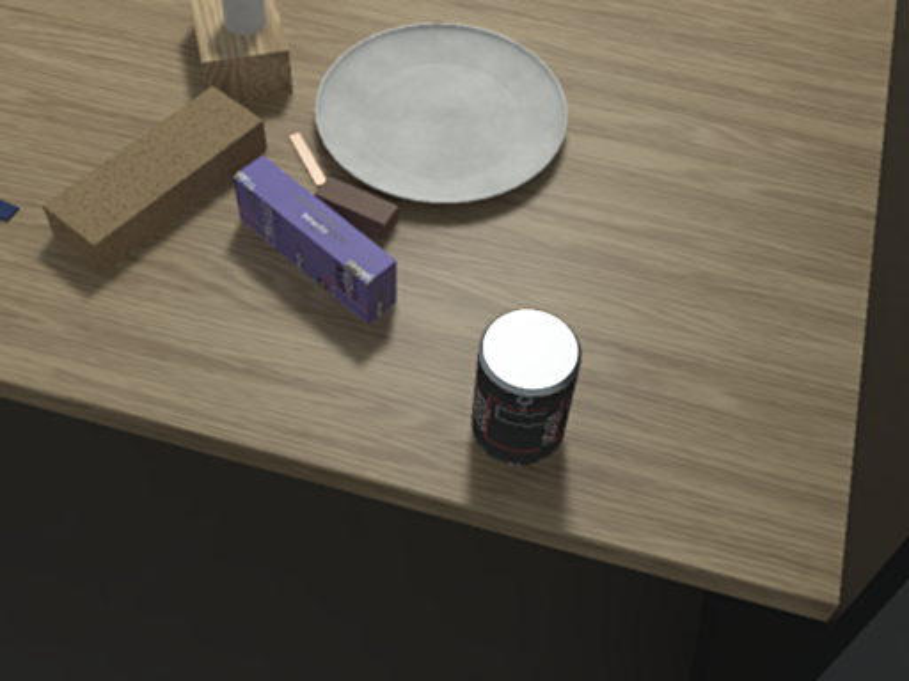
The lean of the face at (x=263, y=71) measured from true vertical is 0 degrees.
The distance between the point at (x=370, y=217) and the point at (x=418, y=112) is 153 millimetres.
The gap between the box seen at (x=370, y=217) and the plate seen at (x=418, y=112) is 10 millimetres.
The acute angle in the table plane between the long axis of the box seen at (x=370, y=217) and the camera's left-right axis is 28 degrees.
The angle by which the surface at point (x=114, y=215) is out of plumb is 89 degrees.
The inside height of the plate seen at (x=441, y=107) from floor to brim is 16 millimetres.
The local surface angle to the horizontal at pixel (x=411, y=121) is 0 degrees.
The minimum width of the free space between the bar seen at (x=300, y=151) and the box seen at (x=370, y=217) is 9 millimetres.
